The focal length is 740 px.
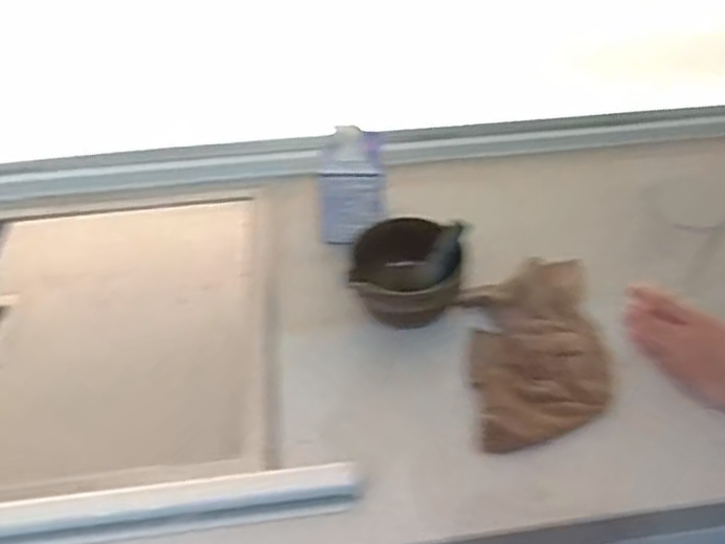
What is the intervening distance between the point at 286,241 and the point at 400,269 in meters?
0.15

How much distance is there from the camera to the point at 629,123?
87.0cm

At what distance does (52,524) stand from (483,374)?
0.38m

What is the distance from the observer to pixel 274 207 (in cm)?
88.2

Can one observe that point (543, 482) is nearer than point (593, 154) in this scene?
Yes

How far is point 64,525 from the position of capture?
59.8 centimetres

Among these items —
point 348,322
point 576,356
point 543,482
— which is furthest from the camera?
point 348,322

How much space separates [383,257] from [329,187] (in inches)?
3.81

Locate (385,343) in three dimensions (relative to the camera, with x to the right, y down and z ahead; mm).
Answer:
(23, 71, 729)

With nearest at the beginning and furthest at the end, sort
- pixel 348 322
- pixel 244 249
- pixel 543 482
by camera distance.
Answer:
pixel 543 482, pixel 348 322, pixel 244 249

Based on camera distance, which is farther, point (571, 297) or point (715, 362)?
point (571, 297)

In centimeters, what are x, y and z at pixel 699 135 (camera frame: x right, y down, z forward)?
(41.0, -16.6, 88.0)

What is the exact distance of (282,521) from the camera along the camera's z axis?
0.59 meters

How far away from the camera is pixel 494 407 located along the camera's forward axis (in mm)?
640

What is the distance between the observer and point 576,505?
1.902ft

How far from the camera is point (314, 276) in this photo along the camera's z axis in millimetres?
807

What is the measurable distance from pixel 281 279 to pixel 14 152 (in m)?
1.26

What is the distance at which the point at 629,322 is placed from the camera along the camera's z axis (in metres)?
0.70

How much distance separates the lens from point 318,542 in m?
0.58

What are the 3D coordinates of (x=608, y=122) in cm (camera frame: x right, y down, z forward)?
(29.7, -18.0, 87.9)

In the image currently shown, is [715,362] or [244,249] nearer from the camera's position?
[715,362]

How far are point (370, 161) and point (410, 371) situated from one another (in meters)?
0.23

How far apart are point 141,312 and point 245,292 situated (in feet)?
0.35
